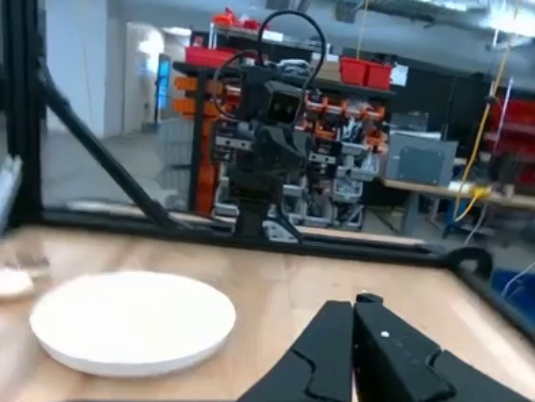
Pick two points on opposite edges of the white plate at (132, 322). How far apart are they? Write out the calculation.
Actual span ≈ 18.4 cm
Edge pixels: (30, 324), (234, 324)
Span in the image = 234 − 30 = 204 px
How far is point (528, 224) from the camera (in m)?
3.723
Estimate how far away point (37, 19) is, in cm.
61.6
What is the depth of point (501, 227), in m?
3.718
